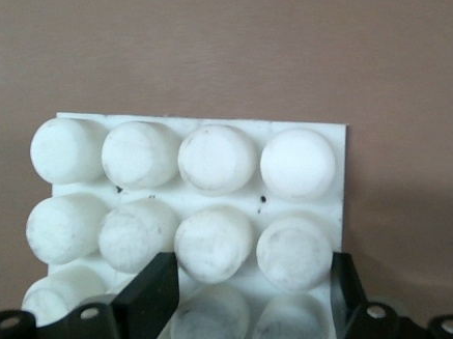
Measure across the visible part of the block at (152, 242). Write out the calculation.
Real size ~ 11.8 cm
Edge pixels: (28, 238), (332, 250)
Apparent size = sqrt((332 - 28)**2 + (250 - 238)**2) = 304 px
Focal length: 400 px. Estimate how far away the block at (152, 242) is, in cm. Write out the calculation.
Distance from the camera = focal length * real size / apparent size = 400 * 11.8 / 304 = 15.5 cm
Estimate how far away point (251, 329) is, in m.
0.155
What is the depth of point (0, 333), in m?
0.101
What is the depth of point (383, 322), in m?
0.108
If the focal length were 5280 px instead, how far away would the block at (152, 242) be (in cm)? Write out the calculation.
Distance from the camera = focal length * real size / apparent size = 5280 * 11.8 / 304 = 204.9 cm
